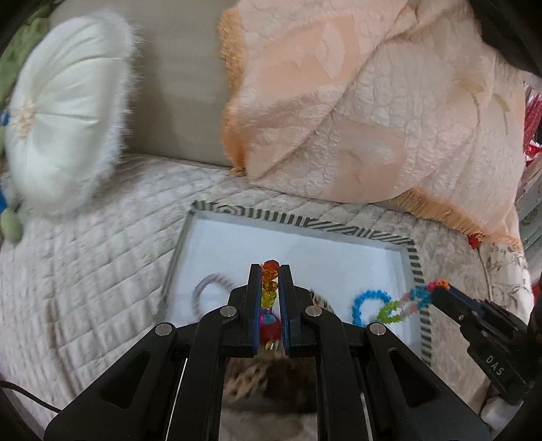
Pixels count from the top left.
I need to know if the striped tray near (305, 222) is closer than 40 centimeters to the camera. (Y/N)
Y
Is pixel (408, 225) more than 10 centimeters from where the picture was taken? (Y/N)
Y
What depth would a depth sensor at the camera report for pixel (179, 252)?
21.9 centimeters
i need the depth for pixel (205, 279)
23.0 centimeters
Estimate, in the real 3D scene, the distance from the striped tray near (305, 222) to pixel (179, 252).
15.9 centimeters
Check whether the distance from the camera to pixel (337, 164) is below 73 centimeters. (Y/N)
Y
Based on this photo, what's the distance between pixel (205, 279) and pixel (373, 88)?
33.0 centimeters
